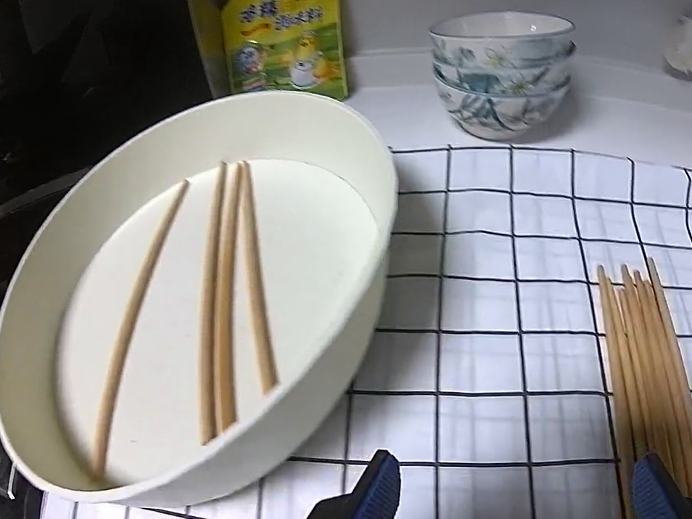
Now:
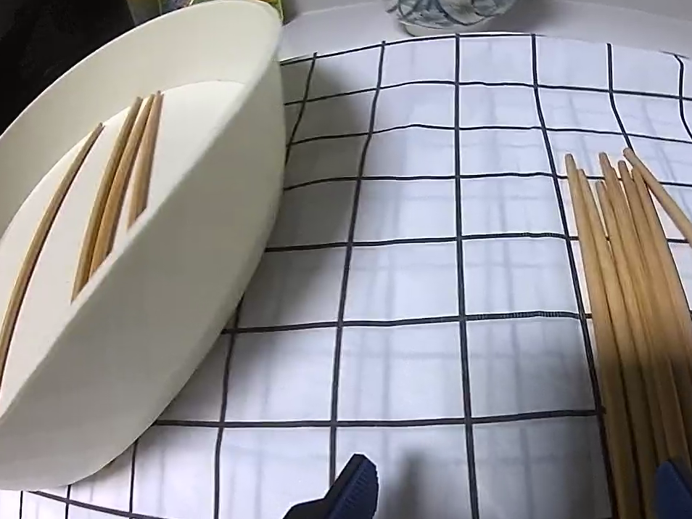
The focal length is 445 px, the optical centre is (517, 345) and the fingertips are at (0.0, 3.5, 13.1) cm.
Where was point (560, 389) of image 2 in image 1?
[590, 445]
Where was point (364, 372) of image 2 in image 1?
[457, 429]
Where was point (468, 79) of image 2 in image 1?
[520, 189]
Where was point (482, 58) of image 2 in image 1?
[531, 170]
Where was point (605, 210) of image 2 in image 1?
[624, 312]
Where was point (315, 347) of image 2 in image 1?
[419, 409]
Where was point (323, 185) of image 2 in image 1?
[413, 279]
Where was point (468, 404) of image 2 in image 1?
[529, 453]
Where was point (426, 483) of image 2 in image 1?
[502, 505]
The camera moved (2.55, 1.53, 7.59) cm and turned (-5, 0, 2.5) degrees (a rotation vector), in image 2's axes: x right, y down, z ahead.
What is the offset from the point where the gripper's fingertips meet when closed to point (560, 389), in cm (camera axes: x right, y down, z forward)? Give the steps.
Same point in image 1: (590, 445)
Lens distortion: too large to triangulate
Depth ~ 15.9 cm
Right of the camera = (x - centre x) * depth / focal length = (560 - 517) * 15.9 / 445 = 1.5 cm
Down from the camera = (y - centre y) * depth / focal length = (389 - 345) * 15.9 / 445 = 1.6 cm
Offset = (right, down, depth) - fingertips = (1.5, 1.6, 15.9) - (0.0, 3.5, 13.1) = (1.5, -1.9, 2.8) cm
Between the fingers? no
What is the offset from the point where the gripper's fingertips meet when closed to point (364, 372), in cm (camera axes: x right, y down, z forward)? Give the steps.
Same point in image 1: (457, 429)
Lens distortion: small
Corrected for the turn = (457, 429) rotated by (5, 0, -2.5) degrees = (461, 392)
Shift in x = 461 - 364 = 97 px
Pixels from centre = 461 - 517 = -56 px
Depth = (focal length * move right - pixels from centre * move ahead) / shift = (445 * 2.55 - (-56) * 7.59) / 97 = (1134.75 - (-425.04)) / 97 = 1559.79 / 97 = 16.1 cm
Right of the camera ~ -5.8 cm
Down from the camera ~ 1.0 cm
Offset = (right, down, depth) - fingertips = (-5.8, 1.0, 16.1) - (0.0, 3.5, 13.1) = (-5.8, -2.5, 3.0) cm
Between the fingers? no
